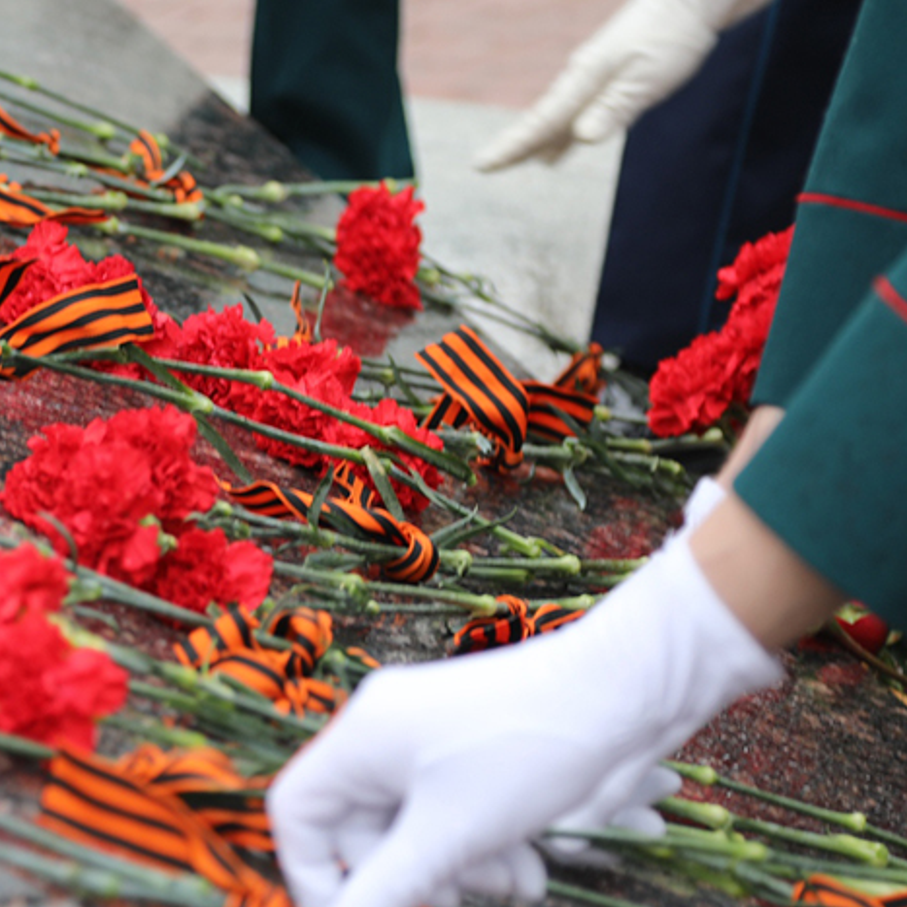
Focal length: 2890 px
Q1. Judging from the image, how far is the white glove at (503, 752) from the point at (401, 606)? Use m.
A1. 0.233

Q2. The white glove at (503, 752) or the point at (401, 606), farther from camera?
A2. point at (401, 606)

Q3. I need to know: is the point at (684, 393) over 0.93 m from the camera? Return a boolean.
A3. True

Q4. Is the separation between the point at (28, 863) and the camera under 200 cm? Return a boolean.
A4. True

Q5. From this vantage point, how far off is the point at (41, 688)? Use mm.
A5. 931

